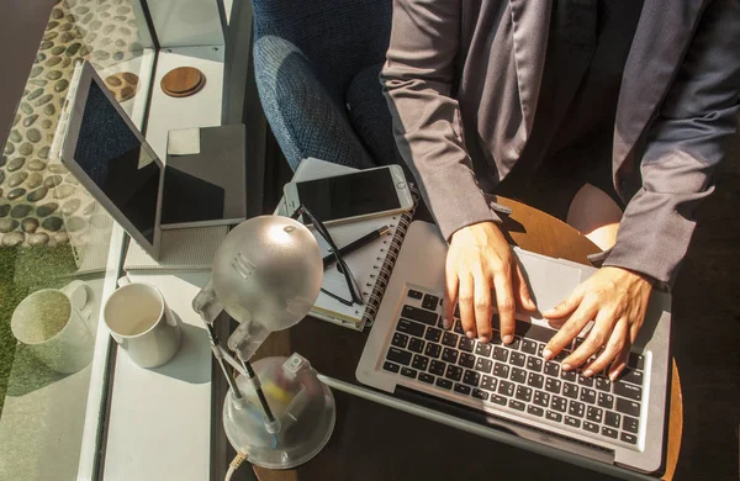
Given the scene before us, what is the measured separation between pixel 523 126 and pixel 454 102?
0.45 feet

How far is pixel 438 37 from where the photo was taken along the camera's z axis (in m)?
1.05

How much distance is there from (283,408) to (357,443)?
134mm

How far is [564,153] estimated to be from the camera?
130 centimetres

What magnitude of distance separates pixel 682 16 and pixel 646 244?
364mm

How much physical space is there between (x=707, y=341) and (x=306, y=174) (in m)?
1.31

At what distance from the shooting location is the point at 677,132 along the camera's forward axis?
1.03m

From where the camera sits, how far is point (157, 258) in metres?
1.06

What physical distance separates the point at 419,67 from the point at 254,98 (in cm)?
88

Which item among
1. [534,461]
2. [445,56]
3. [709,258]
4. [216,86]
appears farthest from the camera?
[709,258]

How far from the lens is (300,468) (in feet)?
2.69

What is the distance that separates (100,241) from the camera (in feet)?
3.68

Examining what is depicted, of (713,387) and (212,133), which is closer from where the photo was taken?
(212,133)

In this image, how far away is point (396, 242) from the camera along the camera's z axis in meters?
0.96

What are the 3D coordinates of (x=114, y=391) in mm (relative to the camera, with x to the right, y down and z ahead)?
(-425, 251, 977)

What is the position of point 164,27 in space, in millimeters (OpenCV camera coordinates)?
(-498, -516, 1426)

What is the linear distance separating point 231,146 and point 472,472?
77 cm

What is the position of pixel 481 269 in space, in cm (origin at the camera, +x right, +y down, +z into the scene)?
(17, 4, 91)

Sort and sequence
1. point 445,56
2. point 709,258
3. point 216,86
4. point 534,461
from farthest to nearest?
1. point 709,258
2. point 216,86
3. point 445,56
4. point 534,461

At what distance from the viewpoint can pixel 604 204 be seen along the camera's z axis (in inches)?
47.6

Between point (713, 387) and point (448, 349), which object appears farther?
point (713, 387)

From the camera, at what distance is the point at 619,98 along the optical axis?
3.50 feet

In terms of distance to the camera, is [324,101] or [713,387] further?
[713,387]
